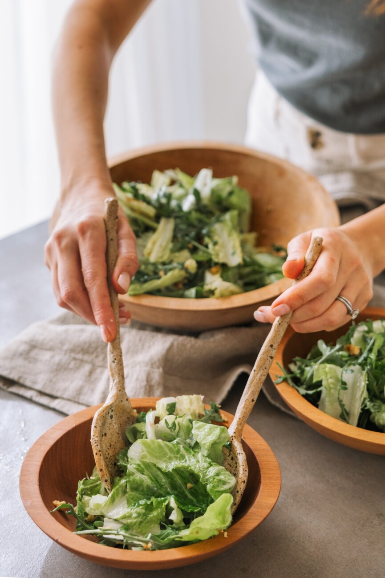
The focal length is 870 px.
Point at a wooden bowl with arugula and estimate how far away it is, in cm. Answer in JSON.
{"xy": [212, 229], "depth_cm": 94.2}
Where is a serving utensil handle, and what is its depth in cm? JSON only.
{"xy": [270, 350], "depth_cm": 67.5}
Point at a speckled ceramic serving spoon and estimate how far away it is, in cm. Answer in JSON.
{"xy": [118, 397], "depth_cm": 68.3}
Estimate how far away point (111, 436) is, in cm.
67.2
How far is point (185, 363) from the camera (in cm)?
82.4
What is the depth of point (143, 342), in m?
0.84
